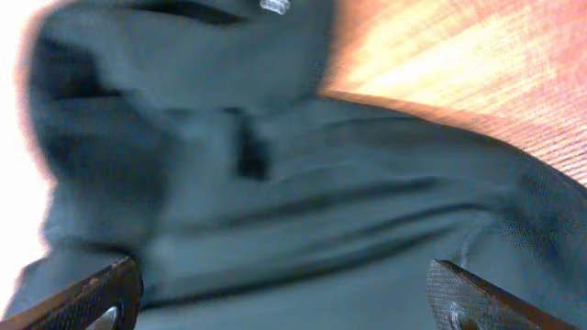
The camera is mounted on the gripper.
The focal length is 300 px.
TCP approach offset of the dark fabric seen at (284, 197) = 8.7 centimeters
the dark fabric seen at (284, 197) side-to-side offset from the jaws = left 0.4 centimeters
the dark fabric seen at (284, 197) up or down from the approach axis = down
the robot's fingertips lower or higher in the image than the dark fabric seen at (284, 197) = lower
